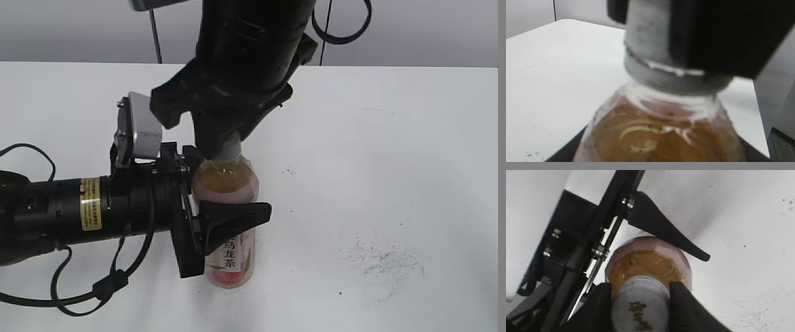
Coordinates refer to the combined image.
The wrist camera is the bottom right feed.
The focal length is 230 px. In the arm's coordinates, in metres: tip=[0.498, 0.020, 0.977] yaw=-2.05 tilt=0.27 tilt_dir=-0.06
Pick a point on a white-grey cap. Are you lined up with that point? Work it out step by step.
White-grey cap: pixel (640, 310)
Going straight down, the gripper lands at: (641, 300)
Error right in the picture ≈ 0.000 m
Error up in the picture ≈ 0.001 m
Picture right, in the arm's axes = (cos(yaw), sin(yaw)) = (cos(-2.05), sin(-2.05)) = (-0.461, -0.887)
Picture up, in the arm's axes = (-sin(yaw), cos(yaw)) = (0.887, -0.461)
Move = error right · picture right + error up · picture up = 0.000 · (-0.461, -0.887) + 0.001 · (0.887, -0.461) = (0.001, 0.000) m
Goal = tip + move = (0.498, 0.020) + (0.001, 0.000) = (0.499, 0.020) m
Length of the move = √(0.001² + 0.000²) = 0.001 m
Lined up (within 0.02 m)? 0.001 < 0.02, so yes
